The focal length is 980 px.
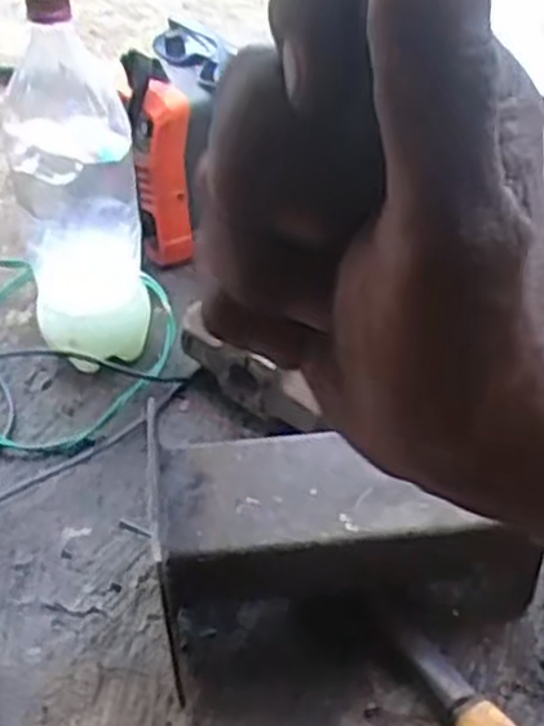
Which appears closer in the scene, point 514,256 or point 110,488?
point 514,256

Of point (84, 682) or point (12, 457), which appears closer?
point (84, 682)

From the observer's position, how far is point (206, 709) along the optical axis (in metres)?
0.591

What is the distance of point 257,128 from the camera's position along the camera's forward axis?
21.2 centimetres

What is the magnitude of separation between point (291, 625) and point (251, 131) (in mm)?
497

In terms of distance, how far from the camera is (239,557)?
1.835 ft

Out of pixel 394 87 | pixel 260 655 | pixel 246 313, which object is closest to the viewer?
pixel 394 87

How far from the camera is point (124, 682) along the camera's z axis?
606 millimetres

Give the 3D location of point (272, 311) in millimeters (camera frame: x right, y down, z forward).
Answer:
(0, -12, 229)

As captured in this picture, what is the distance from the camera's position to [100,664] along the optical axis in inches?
24.19

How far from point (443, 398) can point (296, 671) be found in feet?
1.534

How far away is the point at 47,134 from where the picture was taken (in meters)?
0.705

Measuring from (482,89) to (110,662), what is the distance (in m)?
0.515

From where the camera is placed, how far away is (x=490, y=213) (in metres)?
0.187

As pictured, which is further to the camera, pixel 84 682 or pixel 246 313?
pixel 84 682

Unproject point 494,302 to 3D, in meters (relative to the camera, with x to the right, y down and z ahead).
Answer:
(0.044, -0.012, 0.194)

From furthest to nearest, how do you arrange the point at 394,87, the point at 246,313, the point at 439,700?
the point at 439,700 > the point at 246,313 > the point at 394,87

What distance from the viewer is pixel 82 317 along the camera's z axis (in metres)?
0.783

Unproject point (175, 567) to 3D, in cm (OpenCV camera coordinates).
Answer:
(-5.5, 11.6, 55.4)

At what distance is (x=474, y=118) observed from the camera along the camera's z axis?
186 millimetres

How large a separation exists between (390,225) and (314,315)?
0.042m

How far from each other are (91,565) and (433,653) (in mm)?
241

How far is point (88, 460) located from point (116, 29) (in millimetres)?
771
